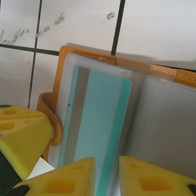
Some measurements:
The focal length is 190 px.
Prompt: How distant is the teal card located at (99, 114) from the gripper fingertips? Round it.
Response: 3 centimeters

